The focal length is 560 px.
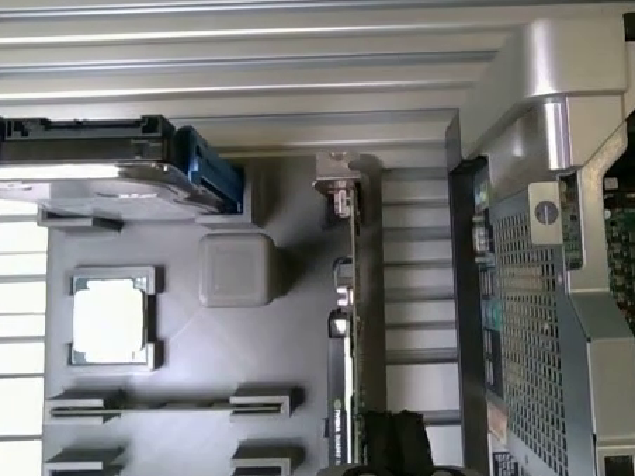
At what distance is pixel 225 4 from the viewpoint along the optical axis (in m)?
0.384

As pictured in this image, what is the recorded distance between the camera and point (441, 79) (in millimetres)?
369

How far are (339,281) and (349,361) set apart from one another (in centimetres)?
4.1

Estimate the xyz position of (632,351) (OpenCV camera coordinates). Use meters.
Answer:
(0.109, 0.039, 0.186)

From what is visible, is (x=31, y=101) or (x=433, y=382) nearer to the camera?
(x=433, y=382)

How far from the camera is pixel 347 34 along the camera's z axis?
0.377 metres

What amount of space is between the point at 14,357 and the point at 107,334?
0.077 metres

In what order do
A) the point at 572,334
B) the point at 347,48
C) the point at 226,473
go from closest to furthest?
1. the point at 572,334
2. the point at 226,473
3. the point at 347,48

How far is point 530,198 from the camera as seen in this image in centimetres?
20.7

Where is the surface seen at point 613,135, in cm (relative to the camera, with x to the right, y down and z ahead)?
(11.3, -3.9, 20.4)

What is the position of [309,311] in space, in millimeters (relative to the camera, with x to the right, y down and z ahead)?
(-5, 47, 358)

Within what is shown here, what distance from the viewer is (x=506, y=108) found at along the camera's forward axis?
0.220m

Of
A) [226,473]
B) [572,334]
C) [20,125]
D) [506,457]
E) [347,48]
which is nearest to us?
[572,334]

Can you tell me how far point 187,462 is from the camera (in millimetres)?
356

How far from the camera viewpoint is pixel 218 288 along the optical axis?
221 millimetres

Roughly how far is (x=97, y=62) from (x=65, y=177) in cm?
19.5

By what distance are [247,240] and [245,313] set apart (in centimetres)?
14.8

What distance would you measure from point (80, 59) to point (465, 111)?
0.266 metres

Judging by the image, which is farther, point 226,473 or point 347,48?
point 347,48

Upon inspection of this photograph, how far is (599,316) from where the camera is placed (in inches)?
7.62

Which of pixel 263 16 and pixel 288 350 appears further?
pixel 263 16

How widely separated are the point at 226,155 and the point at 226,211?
0.062m

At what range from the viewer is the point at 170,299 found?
363mm
